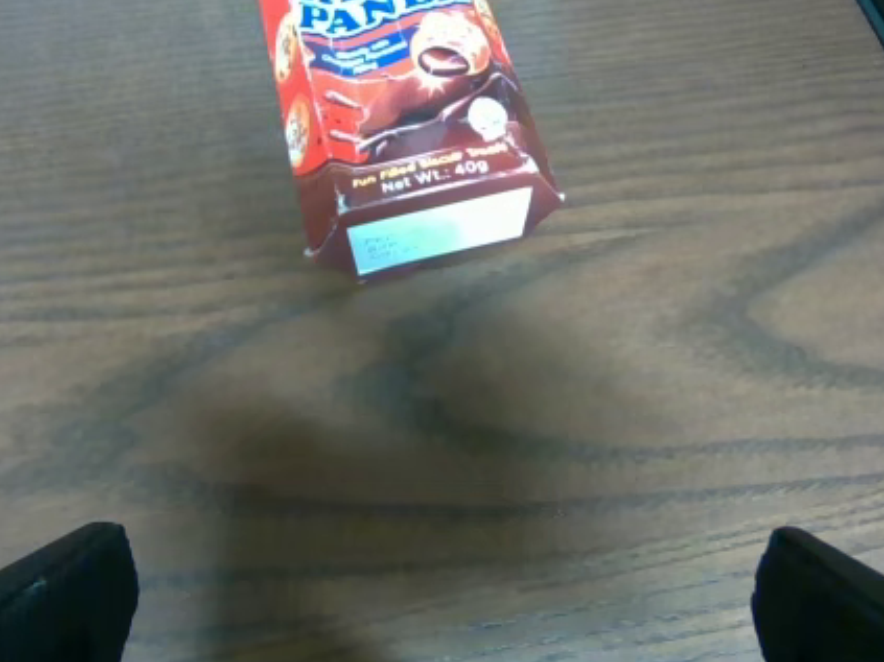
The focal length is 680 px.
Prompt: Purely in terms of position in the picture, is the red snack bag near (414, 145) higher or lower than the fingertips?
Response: Higher.

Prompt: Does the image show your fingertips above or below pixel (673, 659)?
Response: Above.

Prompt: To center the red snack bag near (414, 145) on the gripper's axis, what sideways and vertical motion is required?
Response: 0.6 centimeters left and 3.2 centimeters up.

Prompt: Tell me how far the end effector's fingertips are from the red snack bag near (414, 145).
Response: ~12.8 centimeters.

